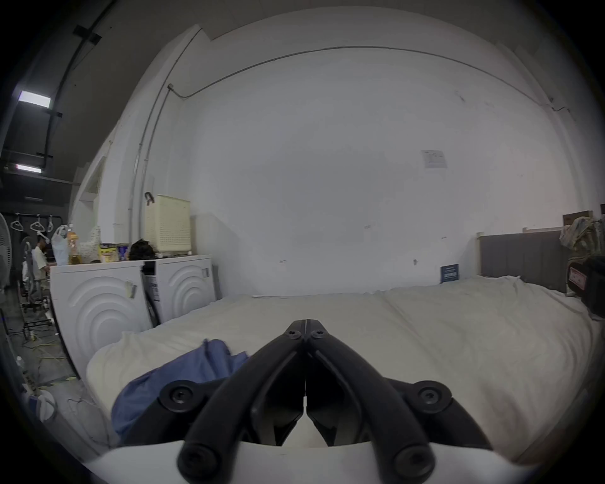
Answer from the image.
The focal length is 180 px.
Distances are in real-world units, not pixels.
The spot at 434,177 and the spot at 254,220 are 1.491 metres apart.
From where the picture was taken, the spot at 434,177 is about 1.102 metres away.
The distance separating the spot at 385,132 and the spot at 158,176 is roughly 2.408 metres.
From where the picture was taken, the spot at 158,176 is about 1.581 metres away.
